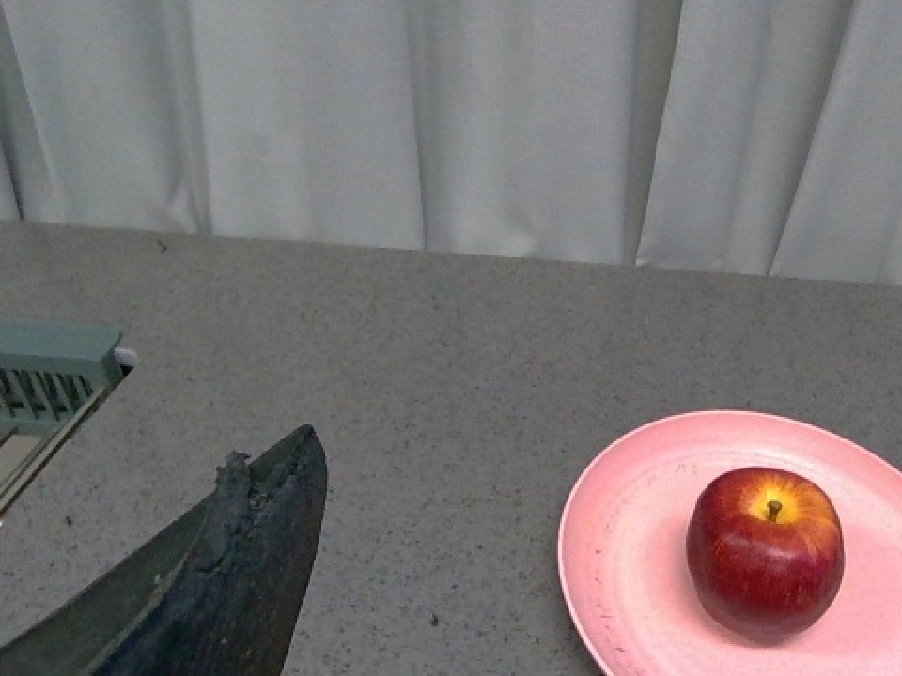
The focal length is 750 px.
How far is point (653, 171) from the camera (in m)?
0.66
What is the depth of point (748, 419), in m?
0.49
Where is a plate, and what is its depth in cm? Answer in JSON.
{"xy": [893, 673], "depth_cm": 37.0}
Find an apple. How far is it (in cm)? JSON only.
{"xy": [763, 528], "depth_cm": 35.6}
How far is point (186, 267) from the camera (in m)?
0.67
